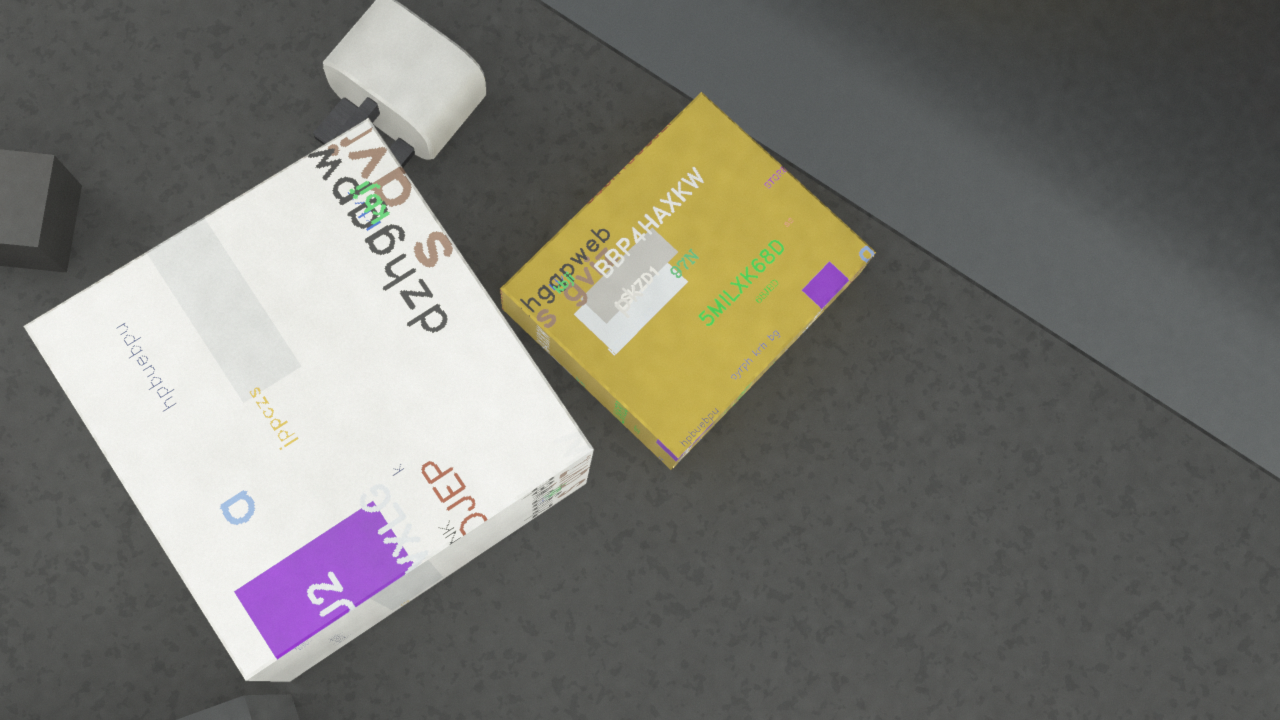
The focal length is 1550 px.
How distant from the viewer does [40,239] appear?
17.89 inches

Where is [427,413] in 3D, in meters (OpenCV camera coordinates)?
(-0.056, 0.014, 0.407)

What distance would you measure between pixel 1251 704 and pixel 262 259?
0.325 meters

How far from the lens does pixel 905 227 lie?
597 mm

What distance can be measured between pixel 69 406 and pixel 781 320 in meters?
0.219

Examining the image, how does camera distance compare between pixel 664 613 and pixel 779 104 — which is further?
pixel 779 104

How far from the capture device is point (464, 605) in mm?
468

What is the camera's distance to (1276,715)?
18.75 inches

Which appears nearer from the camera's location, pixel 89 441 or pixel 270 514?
pixel 270 514

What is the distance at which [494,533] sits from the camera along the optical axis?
17.43 inches

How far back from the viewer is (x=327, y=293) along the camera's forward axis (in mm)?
412

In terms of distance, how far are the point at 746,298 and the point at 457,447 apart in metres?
0.108

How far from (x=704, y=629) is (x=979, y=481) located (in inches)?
3.88

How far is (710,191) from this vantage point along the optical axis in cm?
47.2

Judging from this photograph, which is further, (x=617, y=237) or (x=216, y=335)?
(x=617, y=237)

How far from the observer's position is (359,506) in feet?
1.315

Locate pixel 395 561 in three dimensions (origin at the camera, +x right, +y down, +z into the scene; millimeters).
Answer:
(-63, 52, 398)
